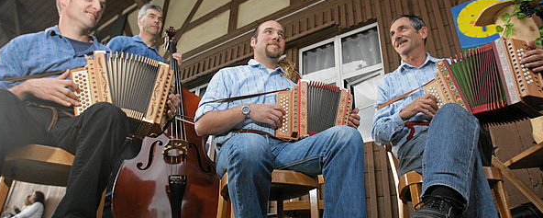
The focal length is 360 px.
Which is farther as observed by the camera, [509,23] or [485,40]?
[485,40]

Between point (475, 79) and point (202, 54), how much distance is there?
4.27 m

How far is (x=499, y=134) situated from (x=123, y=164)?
2.67 metres

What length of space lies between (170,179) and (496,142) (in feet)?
7.80

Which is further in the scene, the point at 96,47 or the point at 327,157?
the point at 96,47

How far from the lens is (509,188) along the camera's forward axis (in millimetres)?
2552

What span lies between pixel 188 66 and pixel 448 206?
4789 mm

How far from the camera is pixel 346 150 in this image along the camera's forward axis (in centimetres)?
160

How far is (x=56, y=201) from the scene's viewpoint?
6271 mm

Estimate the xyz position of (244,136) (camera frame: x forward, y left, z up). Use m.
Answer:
(1.66, 0.12, -0.13)

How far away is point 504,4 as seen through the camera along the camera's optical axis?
2.03 meters

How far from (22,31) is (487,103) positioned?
8.73 m

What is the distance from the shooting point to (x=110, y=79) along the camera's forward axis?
1742mm

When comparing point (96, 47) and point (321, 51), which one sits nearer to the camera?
point (96, 47)

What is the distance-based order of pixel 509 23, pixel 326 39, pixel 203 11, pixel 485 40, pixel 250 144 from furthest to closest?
1. pixel 203 11
2. pixel 326 39
3. pixel 485 40
4. pixel 509 23
5. pixel 250 144

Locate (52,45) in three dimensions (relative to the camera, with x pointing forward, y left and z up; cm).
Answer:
(198, 120, 35)

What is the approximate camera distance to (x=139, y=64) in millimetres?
1851

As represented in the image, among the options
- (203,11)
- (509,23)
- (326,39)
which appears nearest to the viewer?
(509,23)

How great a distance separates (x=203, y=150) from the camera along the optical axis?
2.39 metres

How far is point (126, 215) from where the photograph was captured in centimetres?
196

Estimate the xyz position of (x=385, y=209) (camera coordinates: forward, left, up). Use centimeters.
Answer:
(307, -96, -84)

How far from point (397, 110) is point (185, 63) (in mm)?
4146

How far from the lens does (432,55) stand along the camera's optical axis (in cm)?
327
